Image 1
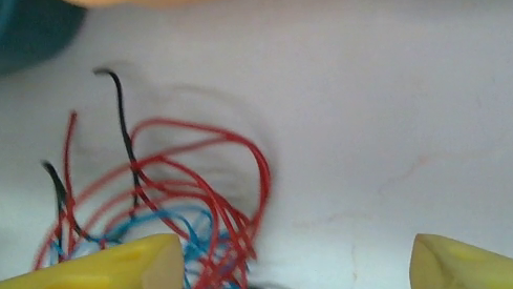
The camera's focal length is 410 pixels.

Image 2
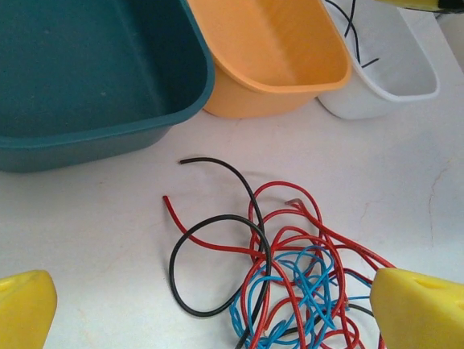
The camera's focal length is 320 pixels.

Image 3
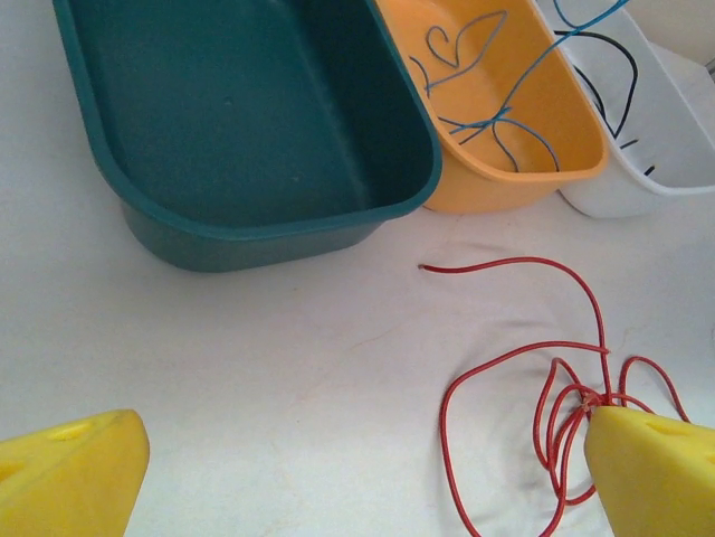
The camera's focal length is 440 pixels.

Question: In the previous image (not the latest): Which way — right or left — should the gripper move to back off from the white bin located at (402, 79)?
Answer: Left.

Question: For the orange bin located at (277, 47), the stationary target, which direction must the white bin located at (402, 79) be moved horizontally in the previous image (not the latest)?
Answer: Left.

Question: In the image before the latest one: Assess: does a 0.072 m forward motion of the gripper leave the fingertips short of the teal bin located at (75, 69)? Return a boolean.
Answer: True

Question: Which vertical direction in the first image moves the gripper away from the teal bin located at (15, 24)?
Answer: Down.

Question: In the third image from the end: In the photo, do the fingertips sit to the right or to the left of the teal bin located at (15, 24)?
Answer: Right.

